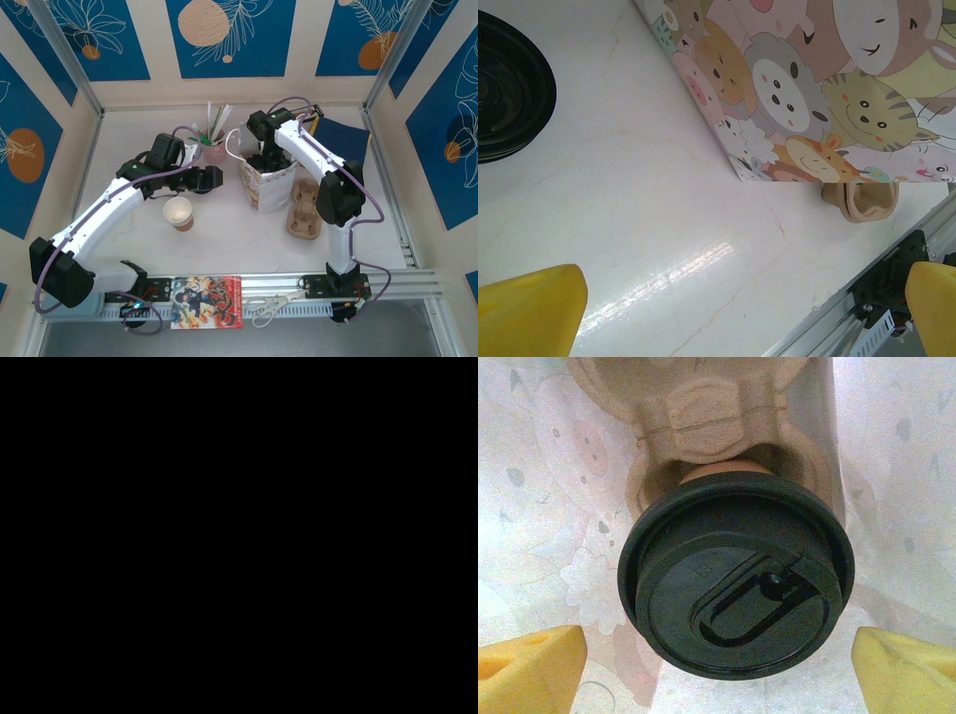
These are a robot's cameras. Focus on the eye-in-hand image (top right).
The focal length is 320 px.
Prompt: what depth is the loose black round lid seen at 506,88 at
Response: 20.5 centimetres.

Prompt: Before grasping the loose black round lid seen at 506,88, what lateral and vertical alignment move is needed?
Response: 15.3 centimetres to the left and 2.5 centimetres up, roughly.

